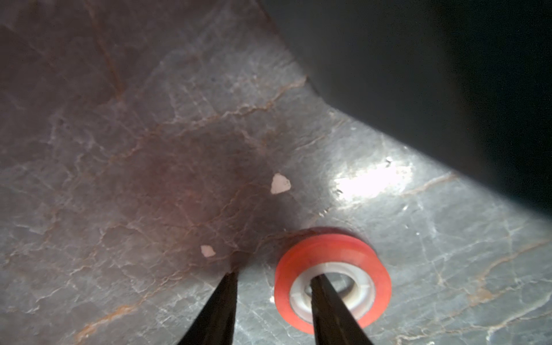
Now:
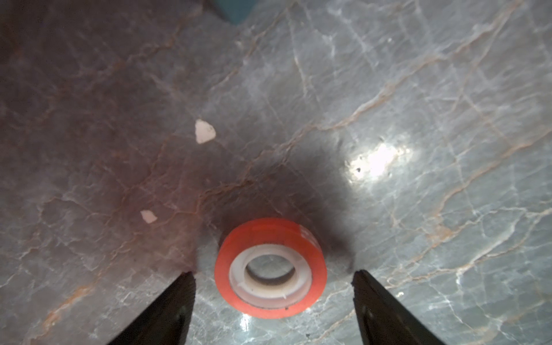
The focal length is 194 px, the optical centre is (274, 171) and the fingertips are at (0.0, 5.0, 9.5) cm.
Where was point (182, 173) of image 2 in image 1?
[250, 217]
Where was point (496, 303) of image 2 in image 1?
out of view
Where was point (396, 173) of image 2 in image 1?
[452, 239]
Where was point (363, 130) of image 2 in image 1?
[429, 200]
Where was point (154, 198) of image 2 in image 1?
[217, 235]
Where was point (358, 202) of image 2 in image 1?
[409, 260]
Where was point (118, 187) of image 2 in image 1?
[185, 222]
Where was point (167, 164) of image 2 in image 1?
[238, 208]
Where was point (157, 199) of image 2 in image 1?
[219, 237]
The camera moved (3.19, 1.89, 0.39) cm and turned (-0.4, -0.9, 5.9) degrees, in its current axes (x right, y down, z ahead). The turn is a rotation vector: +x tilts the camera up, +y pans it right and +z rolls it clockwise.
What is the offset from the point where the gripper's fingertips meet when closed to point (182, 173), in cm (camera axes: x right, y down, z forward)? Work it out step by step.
Same point in image 1: (250, 217)
Lens distortion: small
With the camera's turn undone = (250, 217) rotated by (0.4, 0.9, -5.9) degrees = (258, 218)
Parallax in x = 258 - 182 = 76 px
Pixels from centre = 258 - 274 = -16 px
Depth = (focal length × move right - pixels from centre × move ahead) / parallax = (194 × 3.19 - (-16) × 0.39) / 76 = (618.86 - (-6.24)) / 76 = 625.1 / 76 = 8.2 cm
Right of the camera = (x - centre x) × depth / focal length = (182 - 274) × 8.2 / 194 = -3.9 cm
Down from the camera = (y - centre y) × depth / focal length = (173 - 171) × 8.2 / 194 = 0.1 cm
Offset = (right, down, depth) - fingertips = (-3.9, 0.1, 8.2) - (0.0, 5.0, 9.5) = (-3.9, -4.9, -1.3) cm
If I closed now, would that point be between the fingertips? no
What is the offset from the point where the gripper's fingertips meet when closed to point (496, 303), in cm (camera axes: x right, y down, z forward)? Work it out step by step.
Same point in image 1: out of view, so can't triangulate
Depth ≈ 10.8 cm
Right of the camera ≈ 12.5 cm
Down from the camera ≈ 6.9 cm
Offset = (right, down, depth) - fingertips = (12.5, 6.9, 10.8) - (0.0, 5.0, 9.5) = (12.5, 1.9, 1.3) cm
If I closed now, would that point be between the fingertips? no
